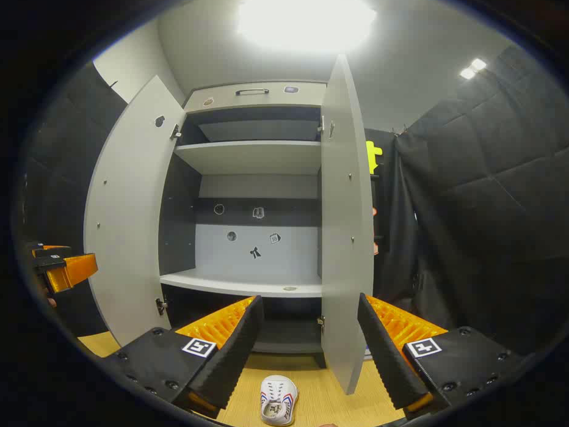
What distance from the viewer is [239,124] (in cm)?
62.7

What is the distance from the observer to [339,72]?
296 mm

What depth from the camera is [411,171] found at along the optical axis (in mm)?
966

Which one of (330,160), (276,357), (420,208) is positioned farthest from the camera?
(420,208)

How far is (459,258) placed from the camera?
60.4 cm

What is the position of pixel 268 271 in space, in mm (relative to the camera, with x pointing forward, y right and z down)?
(713, -66, 248)

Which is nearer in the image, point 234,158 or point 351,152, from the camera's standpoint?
point 351,152

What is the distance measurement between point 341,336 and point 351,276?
0.450ft

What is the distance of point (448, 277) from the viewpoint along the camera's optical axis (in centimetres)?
66.1

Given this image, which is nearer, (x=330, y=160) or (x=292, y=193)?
(x=330, y=160)

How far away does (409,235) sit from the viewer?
37.53 inches

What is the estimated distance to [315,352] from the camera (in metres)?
0.381

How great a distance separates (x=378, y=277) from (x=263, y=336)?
767mm

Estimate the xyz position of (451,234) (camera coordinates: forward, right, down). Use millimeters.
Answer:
(665, 775, 111)

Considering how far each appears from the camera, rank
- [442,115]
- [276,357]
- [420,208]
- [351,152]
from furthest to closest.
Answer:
1. [420,208]
2. [442,115]
3. [276,357]
4. [351,152]

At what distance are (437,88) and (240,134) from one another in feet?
4.057

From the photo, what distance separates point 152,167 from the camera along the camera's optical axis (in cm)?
43.6

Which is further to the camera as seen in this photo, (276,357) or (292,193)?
(292,193)

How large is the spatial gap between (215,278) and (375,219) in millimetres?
883

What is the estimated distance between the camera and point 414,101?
0.908m

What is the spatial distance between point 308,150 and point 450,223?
0.755m

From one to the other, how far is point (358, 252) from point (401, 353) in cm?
16.9

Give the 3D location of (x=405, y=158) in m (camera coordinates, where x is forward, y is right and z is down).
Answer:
(1.003, 0.741, -0.397)
